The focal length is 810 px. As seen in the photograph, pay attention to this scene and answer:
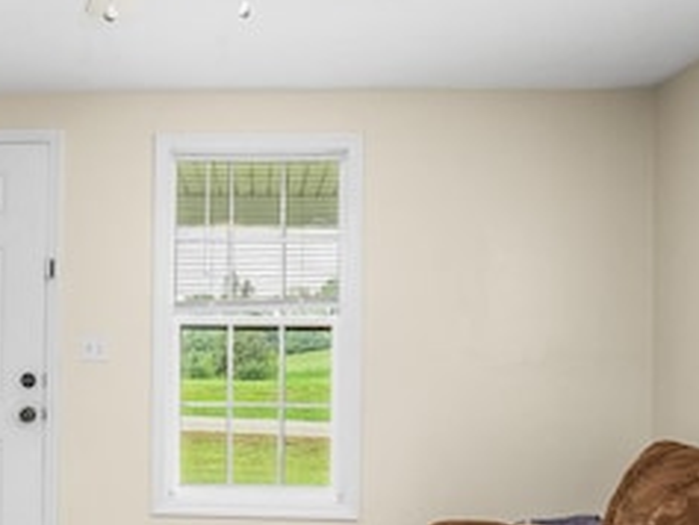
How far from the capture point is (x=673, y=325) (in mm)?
3711

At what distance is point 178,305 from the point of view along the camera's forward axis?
3613 mm

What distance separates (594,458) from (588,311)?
65 cm

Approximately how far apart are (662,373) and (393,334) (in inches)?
44.9

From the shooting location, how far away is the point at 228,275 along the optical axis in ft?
12.1

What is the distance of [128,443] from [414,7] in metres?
2.09

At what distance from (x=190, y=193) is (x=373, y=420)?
4.31 ft

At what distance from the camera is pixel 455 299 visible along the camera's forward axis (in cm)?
375

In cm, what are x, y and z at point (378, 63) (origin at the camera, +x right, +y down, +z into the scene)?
(8, -78, 347)

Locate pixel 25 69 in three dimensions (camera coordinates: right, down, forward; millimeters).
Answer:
(-1354, -796, 3275)

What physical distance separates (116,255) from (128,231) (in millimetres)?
119

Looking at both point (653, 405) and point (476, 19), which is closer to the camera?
point (476, 19)

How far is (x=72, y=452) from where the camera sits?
134 inches

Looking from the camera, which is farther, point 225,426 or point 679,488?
point 225,426

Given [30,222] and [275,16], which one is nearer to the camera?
[275,16]

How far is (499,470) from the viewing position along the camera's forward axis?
3687mm

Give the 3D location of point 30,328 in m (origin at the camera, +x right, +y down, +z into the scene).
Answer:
(-1.43, 0.30, 3.43)

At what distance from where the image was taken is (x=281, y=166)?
12.3 ft

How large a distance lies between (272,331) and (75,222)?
102 cm

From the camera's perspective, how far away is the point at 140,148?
3.61 m

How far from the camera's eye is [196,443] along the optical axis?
3606 mm
